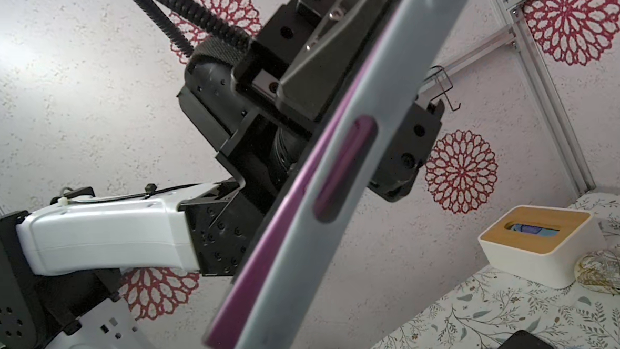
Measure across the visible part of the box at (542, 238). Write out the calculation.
True size: about 13.7 cm
Edges: (537, 282), (547, 207)
Size in pixels = sqrt((547 - 537)^2 + (282 - 207)^2) = 76 px
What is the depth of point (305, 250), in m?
0.074
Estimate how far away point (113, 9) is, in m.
0.627
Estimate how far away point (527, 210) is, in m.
0.688
